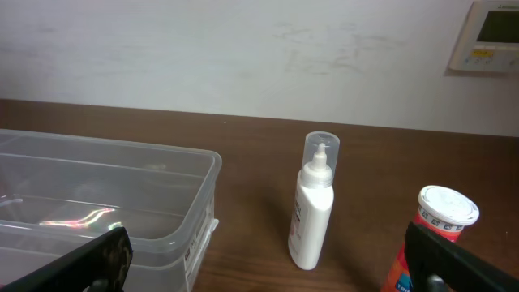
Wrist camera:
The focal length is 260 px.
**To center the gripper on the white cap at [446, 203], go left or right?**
Right.

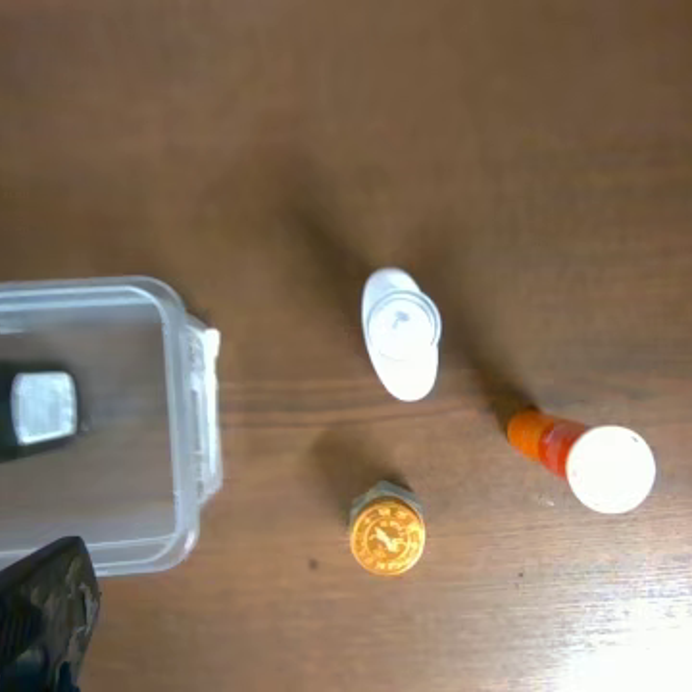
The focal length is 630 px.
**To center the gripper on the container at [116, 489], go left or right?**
Left.

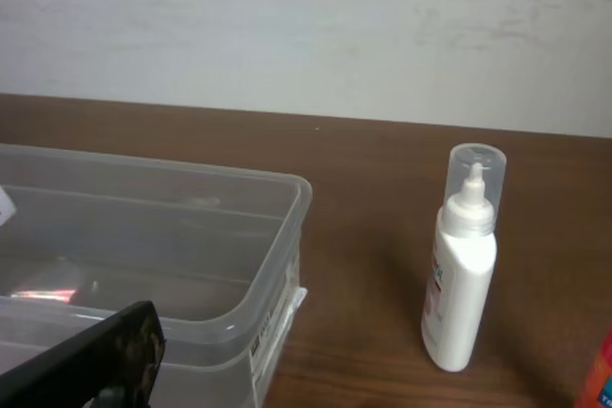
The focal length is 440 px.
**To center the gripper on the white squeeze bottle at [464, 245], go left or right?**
Right.

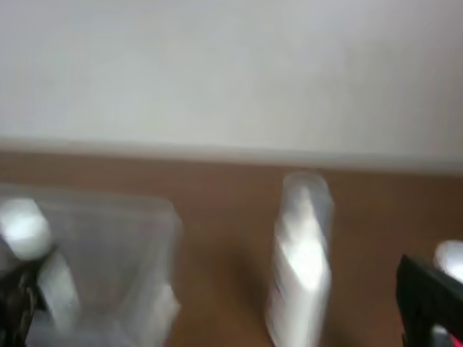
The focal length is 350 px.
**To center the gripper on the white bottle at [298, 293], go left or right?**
Right.

